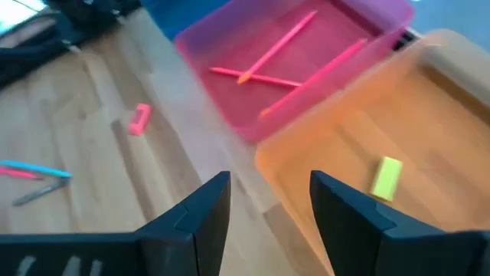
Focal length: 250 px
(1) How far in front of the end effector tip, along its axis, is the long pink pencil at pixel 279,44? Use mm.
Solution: Roughly 314 millimeters.
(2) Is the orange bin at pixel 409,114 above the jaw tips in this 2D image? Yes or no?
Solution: Yes.
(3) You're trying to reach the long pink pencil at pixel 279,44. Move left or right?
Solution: Hmm, right.
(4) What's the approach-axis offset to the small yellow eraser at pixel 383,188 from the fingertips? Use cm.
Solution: Around 13.7 centimeters to go.
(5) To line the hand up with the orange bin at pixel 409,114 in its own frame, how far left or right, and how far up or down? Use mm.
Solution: Shift 185 millimeters right and 23 millimeters down.
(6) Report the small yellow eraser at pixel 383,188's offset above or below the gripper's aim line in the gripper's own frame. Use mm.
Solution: Go 90 millimeters down.
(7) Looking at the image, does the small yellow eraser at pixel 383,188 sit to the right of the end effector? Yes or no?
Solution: Yes
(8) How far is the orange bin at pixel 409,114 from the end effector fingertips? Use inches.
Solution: roughly 10.7 inches
